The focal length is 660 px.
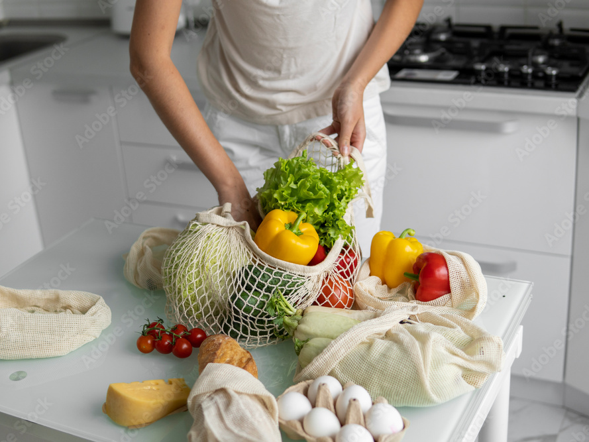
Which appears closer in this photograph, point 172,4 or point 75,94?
point 172,4

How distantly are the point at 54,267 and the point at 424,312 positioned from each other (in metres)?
0.64

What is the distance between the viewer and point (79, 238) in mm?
1219

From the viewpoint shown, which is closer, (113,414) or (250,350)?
(113,414)

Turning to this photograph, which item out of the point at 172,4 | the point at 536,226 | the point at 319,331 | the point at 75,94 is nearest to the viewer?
the point at 319,331

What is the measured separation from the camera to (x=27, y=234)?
7.67 feet

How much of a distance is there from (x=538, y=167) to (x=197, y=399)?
1209mm

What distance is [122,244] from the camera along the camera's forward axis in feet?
3.90

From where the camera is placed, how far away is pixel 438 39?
6.45 ft

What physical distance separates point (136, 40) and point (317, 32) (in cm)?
36

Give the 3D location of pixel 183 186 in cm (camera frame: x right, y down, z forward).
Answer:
(-35, -11, 207)

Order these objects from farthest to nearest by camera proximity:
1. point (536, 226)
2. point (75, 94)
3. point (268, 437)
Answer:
point (75, 94) → point (536, 226) → point (268, 437)

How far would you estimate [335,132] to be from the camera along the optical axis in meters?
1.19

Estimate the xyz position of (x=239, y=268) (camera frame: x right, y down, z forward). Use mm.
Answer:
(-73, 63, 872)

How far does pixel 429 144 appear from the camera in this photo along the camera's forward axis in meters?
1.74

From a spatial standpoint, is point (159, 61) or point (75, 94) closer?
point (159, 61)

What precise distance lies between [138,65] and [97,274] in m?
0.35

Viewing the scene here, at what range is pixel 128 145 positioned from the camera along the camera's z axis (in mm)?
2087

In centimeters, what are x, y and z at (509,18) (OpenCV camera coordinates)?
(67, -63, 204)

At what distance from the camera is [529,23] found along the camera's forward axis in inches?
79.6

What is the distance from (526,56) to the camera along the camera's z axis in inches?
71.8

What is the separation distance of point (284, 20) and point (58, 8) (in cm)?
170

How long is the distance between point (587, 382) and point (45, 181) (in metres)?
1.82
